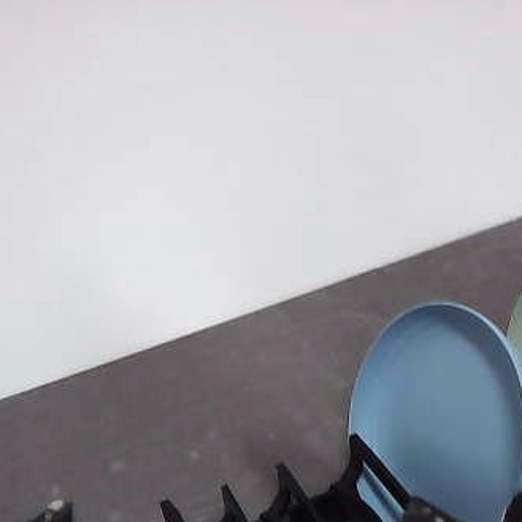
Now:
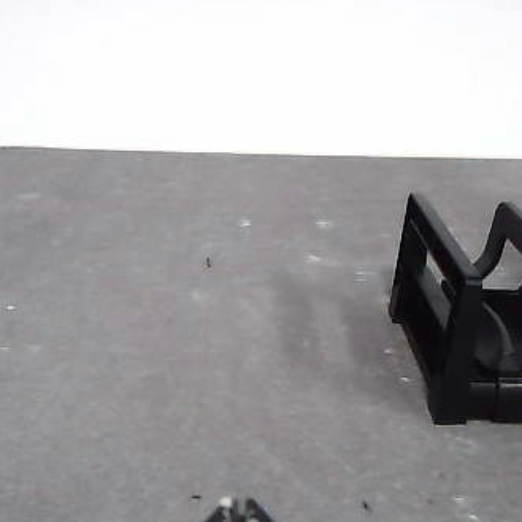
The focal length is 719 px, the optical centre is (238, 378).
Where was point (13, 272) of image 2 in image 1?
out of view
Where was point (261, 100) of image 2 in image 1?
[32, 346]
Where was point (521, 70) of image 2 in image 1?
[225, 254]
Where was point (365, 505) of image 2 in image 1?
out of view
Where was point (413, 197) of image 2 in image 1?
[162, 502]
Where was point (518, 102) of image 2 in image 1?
[233, 274]
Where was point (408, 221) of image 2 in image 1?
[166, 514]
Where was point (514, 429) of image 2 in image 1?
out of view
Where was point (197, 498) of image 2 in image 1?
out of view
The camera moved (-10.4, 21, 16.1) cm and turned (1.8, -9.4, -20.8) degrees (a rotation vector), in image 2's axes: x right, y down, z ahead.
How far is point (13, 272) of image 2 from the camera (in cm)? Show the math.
Same point in image 1: out of view, so can't triangulate
Depth by eye: about 48.8 cm
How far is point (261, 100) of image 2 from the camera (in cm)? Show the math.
Same point in image 1: (32, 346)
Lens distortion: small
Without the rotation = (32, 346) rotated by (-1.8, 9.4, 20.8) degrees = (173, 321)
Shift in y = 321 - 100 = 221 px
Pixels from centre = 321 - 378 = -57 px
Depth = (focal length * move down - pixels from centre * move ahead) / shift = (719 * 21 - (-57) * 16.1) / 221 = (15099 - (-917.7)) / 221 = 16016.7 / 221 = 72.5 cm
